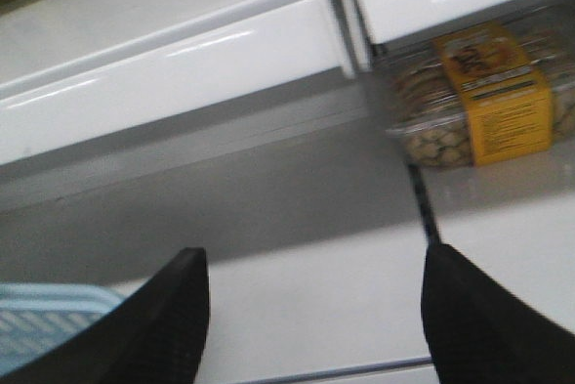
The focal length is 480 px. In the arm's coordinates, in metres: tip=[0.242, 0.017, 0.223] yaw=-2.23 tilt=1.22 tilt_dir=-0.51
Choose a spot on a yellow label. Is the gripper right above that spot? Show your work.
Yellow label: pixel (504, 93)
Where the gripper would land: below the image
Gap right in the image ≈ 0.114 m
Gap up in the image ≈ 0.291 m
Image right, in the arm's axes = (cos(yaw), sin(yaw)) = (cos(-2.23), sin(-2.23)) = (-0.612, -0.790)
Image up, in the arm's axes = (-sin(yaw), cos(yaw)) = (0.790, -0.612)
Move = gap right × image right + gap up × image up = 0.114 × (-0.612, -0.790) + 0.291 × (0.790, -0.612) = (0.160, -0.268) m
New position = tip + move = (0.242, 0.017) + (0.160, -0.268) = (0.402, -0.251) m
Distance to move = √(0.160² + (-0.268)²) = 0.312 m
Lined up (within 0.02 m)? 0.312 ≥ 0.02, so no
